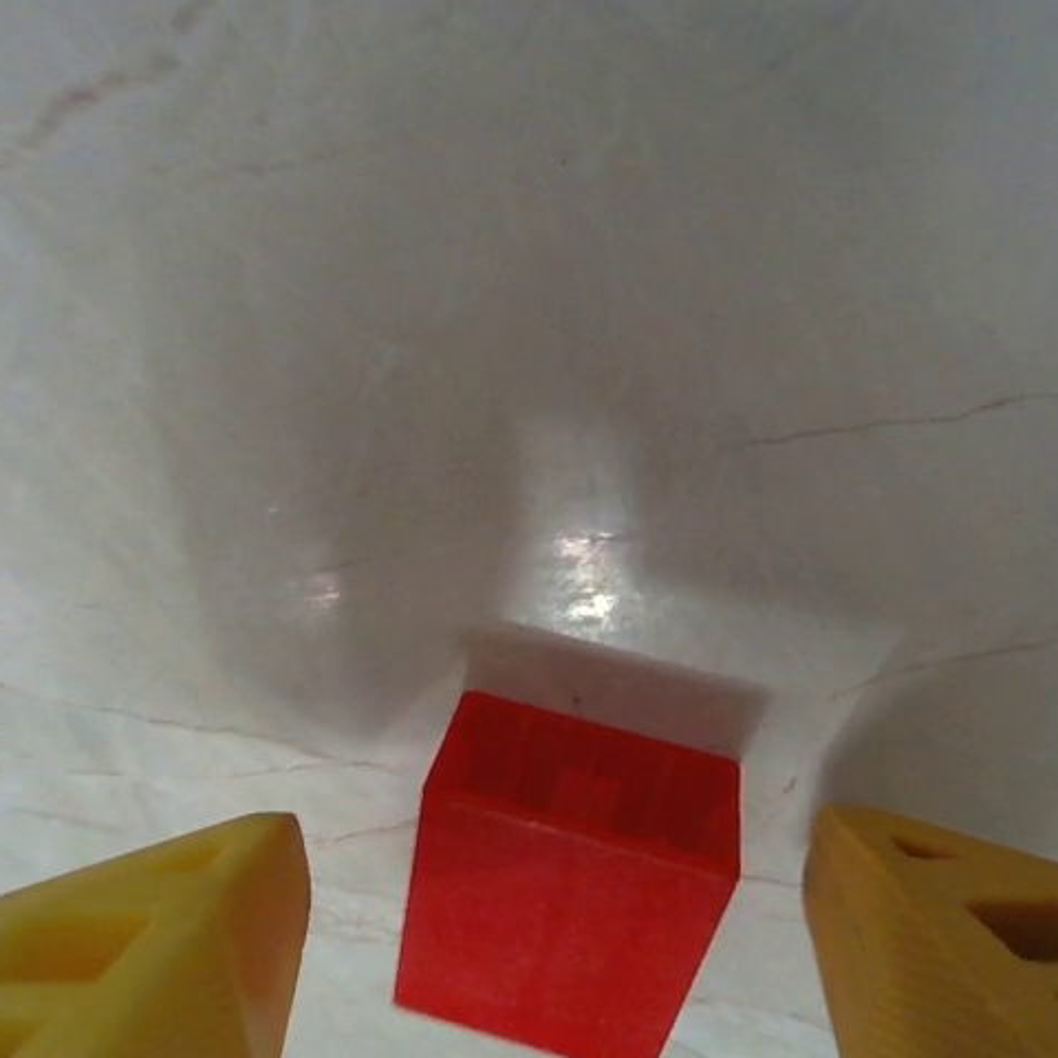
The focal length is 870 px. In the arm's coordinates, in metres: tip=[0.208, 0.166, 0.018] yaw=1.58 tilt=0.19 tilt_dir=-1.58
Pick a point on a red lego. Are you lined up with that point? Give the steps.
Red lego: pixel (574, 871)
Spot straight below the gripper: (554, 858)
Error right in the picture ≈ 0.003 m
Error up in the picture ≈ 0.004 m
Picture right, in the arm's axes = (cos(yaw), sin(yaw)) = (cos(1.58), sin(1.58)) = (-0.009, 1.000)
Picture up, in the arm's axes = (-sin(yaw), cos(yaw)) = (-1.000, -0.009)
Move = error right × picture right + error up × picture up = 0.003 × (-0.009, 1.000) + 0.004 × (-1.000, -0.009) = (-0.004, 0.003) m
New position = tip + move = (0.208, 0.166) + (-0.004, 0.003) = (0.204, 0.169) m
Distance to move = √((-0.004)² + 0.003²) = 0.005 m
Lined up (within 0.02 m)? 0.005 < 0.02, so yes
